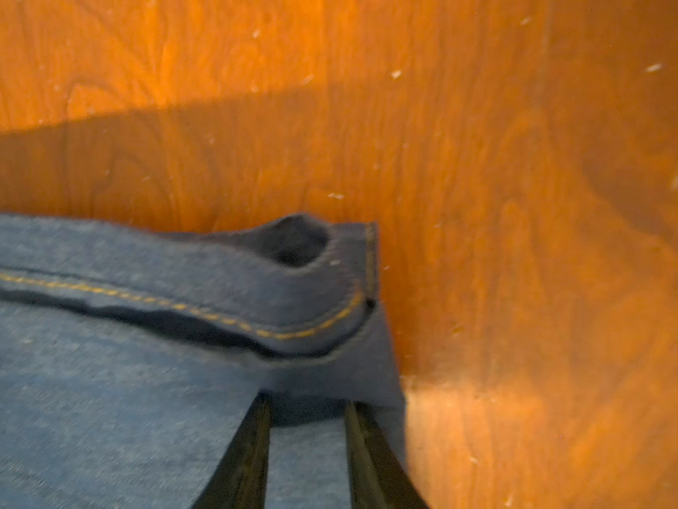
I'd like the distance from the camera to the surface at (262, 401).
It's 8.8 cm away.
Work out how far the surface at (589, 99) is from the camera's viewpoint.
It's about 8.9 cm away.
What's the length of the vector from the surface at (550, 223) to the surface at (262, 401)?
Approximately 10.4 cm.
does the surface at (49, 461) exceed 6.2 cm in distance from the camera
yes
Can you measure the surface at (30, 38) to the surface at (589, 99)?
~19.8 cm
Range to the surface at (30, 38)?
9.9 cm, roughly.
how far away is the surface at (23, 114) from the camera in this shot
Close to 10.5 cm.
